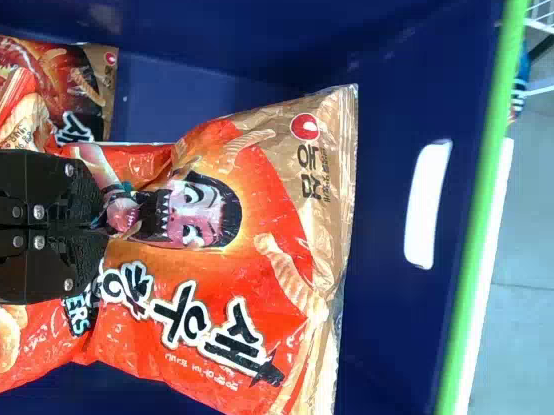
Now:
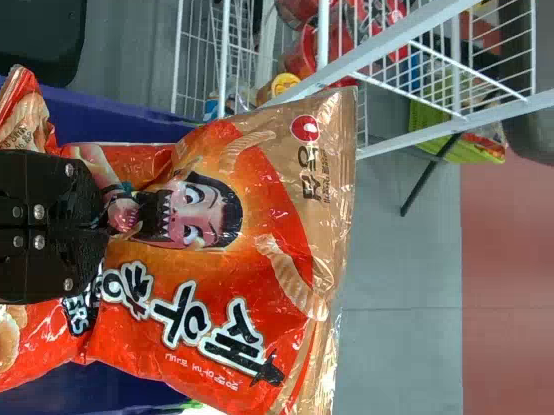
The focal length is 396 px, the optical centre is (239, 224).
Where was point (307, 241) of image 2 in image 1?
moved
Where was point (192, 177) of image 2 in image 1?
moved
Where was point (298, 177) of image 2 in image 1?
moved
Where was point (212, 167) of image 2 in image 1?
moved
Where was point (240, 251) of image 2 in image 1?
moved
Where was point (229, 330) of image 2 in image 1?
moved
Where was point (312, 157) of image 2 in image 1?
moved
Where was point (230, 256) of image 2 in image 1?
moved
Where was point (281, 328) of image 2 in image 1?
moved
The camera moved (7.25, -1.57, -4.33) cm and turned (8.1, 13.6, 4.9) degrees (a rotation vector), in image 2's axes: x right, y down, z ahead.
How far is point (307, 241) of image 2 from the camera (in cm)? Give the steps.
In image 1: it moved, so can't triangulate
Estimated depth ≈ 15.6 cm
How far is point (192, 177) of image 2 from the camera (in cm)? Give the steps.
In image 1: it moved, so can't triangulate
Estimated depth ≈ 16.4 cm
